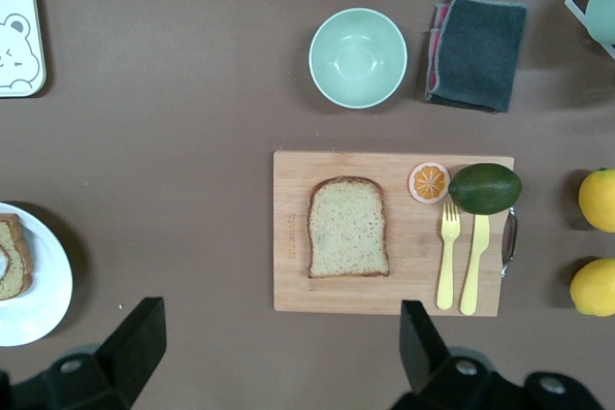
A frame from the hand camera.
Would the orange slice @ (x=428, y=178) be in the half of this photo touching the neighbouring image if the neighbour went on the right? yes
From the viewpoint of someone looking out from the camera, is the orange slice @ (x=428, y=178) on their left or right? right
